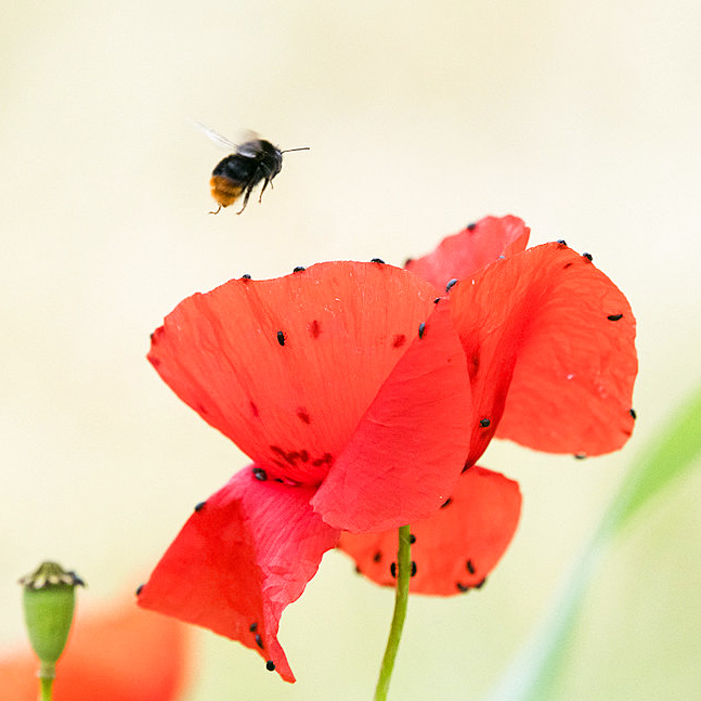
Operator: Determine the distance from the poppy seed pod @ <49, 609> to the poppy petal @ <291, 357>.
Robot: 4.9 centimeters
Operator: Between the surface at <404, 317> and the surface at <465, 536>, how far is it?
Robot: I'd say 5.4 centimeters.
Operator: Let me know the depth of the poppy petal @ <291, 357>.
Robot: The camera is 22.0 centimeters from the poppy petal @ <291, 357>.
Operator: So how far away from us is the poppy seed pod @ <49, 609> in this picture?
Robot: The depth is 23.2 centimeters.
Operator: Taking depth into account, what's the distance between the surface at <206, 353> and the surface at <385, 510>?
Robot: It comes to 3.2 centimeters.
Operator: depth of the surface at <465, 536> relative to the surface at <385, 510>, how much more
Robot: About 4.6 centimeters.
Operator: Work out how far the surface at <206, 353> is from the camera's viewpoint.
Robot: I'd say 22.4 centimeters.
